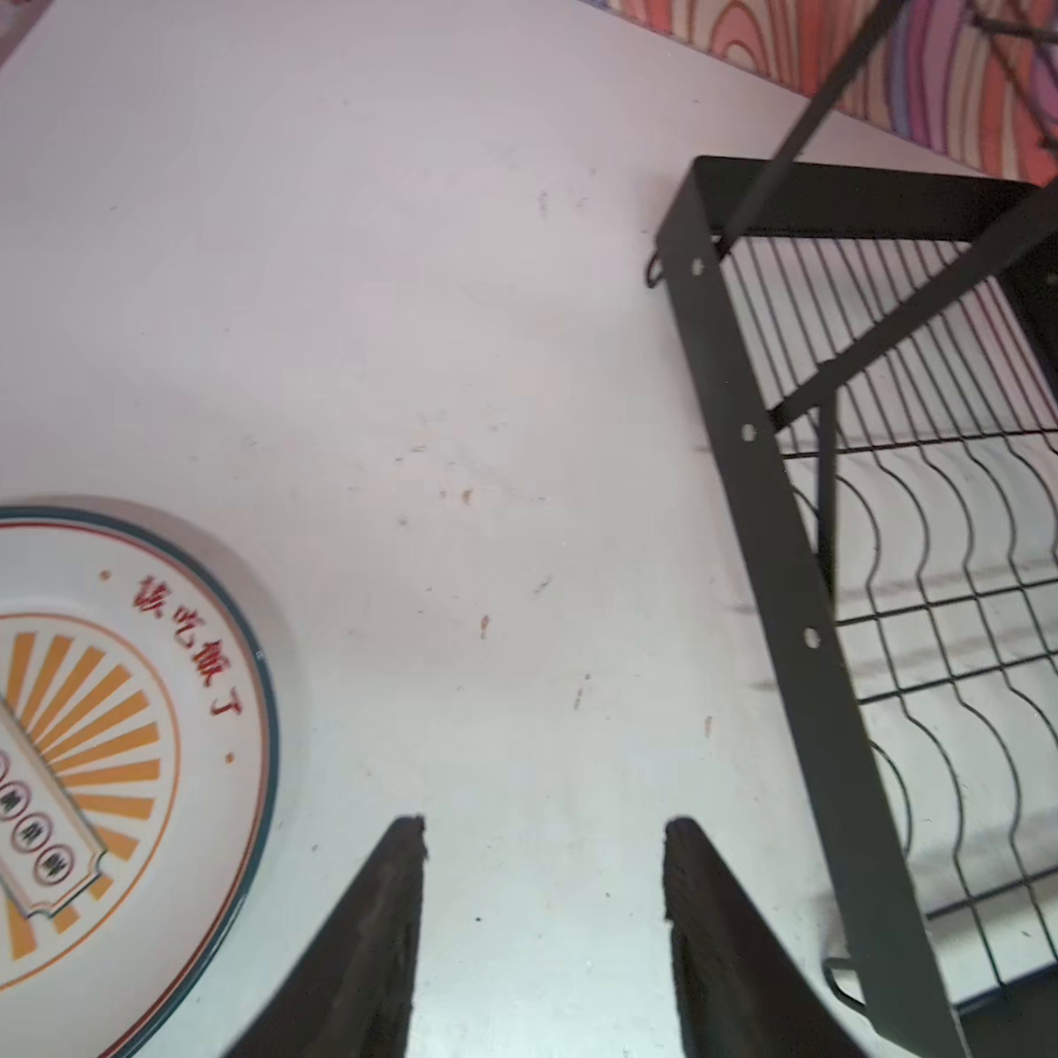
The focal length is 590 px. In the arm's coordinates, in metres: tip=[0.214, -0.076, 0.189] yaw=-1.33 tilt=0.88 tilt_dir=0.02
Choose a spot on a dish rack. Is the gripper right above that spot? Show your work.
Dish rack: at (789, 567)
Where the gripper would land: (429, 809)
Offset right in the image ≈ 0.152 m
Offset up in the image ≈ 0.094 m
Image right, in the arm's axes = (cos(yaw), sin(yaw)) = (cos(-1.33), sin(-1.33)) = (0.238, -0.971)
Image up, in the arm's axes = (-sin(yaw), cos(yaw)) = (0.971, 0.238)
Move = offset right × image right + offset up × image up = 0.152 × (0.238, -0.971) + 0.094 × (0.971, 0.238) = (0.127, -0.125) m
New position = tip + move = (0.214, -0.076) + (0.127, -0.125) = (0.341, -0.201) m
Length of the move = √(0.127² + (-0.125)²) = 0.178 m
Lined up (within 0.02 m)? 0.178 ≥ 0.02, so no
